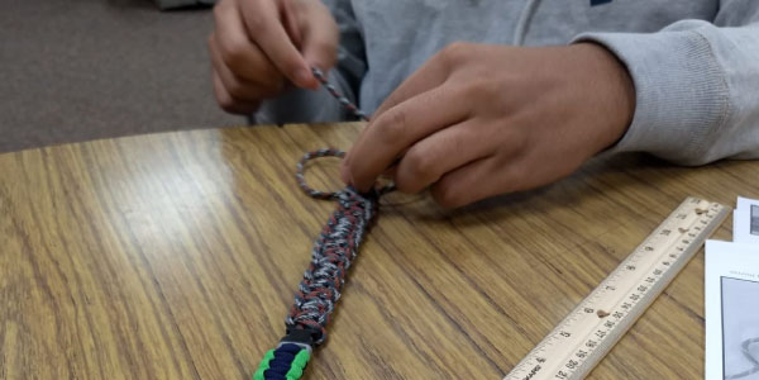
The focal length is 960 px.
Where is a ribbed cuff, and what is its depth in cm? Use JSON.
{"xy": [669, 93], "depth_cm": 51.8}
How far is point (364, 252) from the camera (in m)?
0.503
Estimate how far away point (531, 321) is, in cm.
45.5
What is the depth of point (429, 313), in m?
0.458
